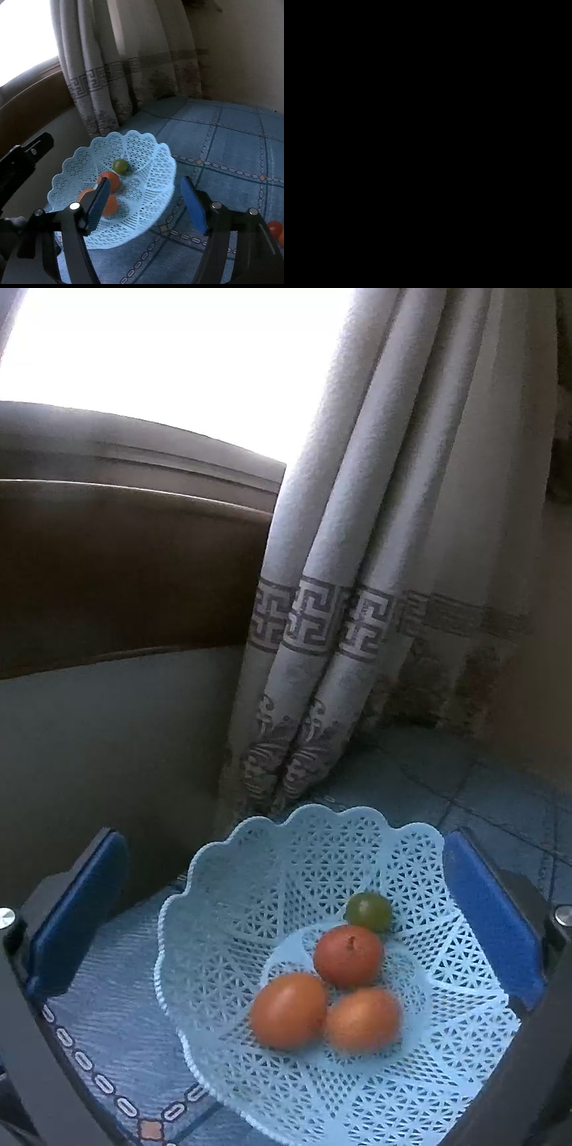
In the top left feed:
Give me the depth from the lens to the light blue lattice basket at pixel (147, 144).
23.8 cm.
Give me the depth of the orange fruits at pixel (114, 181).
20.5 cm.
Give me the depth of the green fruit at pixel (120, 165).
23.7 cm.
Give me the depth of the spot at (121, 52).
34.3 cm.
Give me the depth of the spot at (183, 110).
38.1 cm.
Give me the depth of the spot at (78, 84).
24.8 cm.
